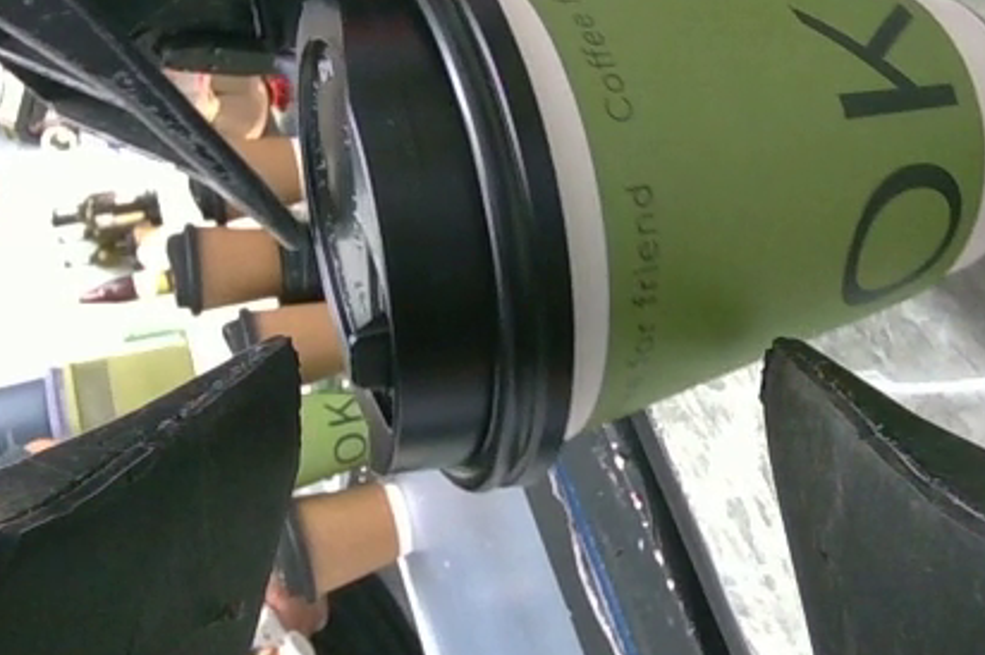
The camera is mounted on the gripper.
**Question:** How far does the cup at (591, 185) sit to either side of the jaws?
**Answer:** Taken left-right from the claw, the cup at (591, 185) is located 0.9 cm right.

